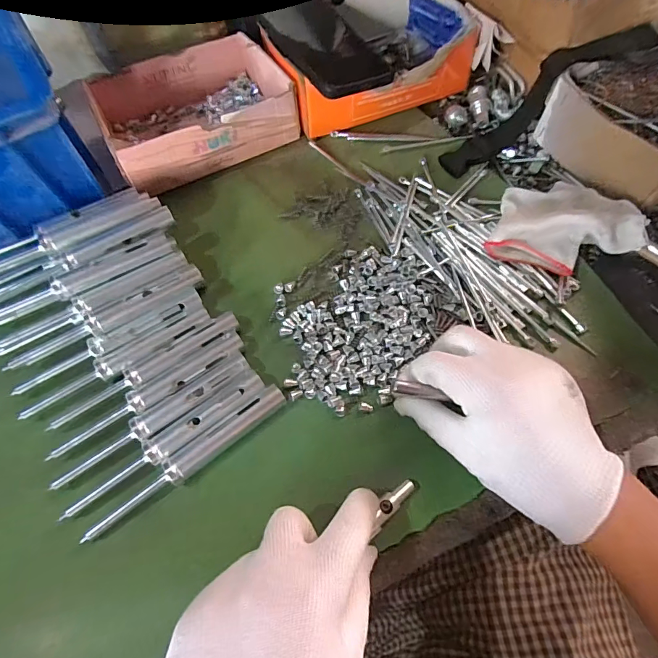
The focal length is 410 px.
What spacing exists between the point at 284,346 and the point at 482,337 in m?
0.148

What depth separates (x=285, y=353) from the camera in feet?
1.047

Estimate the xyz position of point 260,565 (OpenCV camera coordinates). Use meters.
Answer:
(-0.033, 0.112, 0.196)

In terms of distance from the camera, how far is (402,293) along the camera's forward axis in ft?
1.075

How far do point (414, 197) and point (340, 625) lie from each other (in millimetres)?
325

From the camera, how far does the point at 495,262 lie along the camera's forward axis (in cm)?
33.4

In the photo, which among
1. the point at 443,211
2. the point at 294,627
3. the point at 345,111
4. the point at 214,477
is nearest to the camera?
the point at 294,627

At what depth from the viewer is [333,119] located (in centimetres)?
41.1

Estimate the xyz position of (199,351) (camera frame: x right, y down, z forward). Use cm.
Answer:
(-9.7, 1.7, 30.9)

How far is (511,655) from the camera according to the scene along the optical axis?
0.322m

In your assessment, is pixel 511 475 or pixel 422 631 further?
pixel 422 631

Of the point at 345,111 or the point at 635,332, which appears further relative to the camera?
the point at 345,111

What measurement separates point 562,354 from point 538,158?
0.678 ft

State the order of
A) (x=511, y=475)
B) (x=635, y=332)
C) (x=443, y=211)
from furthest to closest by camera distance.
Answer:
(x=443, y=211), (x=635, y=332), (x=511, y=475)

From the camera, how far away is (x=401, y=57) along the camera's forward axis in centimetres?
42.8

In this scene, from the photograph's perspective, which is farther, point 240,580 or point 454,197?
point 454,197

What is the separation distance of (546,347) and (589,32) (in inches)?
11.04

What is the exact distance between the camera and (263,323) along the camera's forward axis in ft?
1.095

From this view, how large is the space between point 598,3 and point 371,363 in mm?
355

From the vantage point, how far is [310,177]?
0.399 metres

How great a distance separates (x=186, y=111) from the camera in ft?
1.481

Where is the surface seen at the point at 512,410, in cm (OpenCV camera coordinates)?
(9.7, 4.3, 21.8)

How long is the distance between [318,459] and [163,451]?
101mm
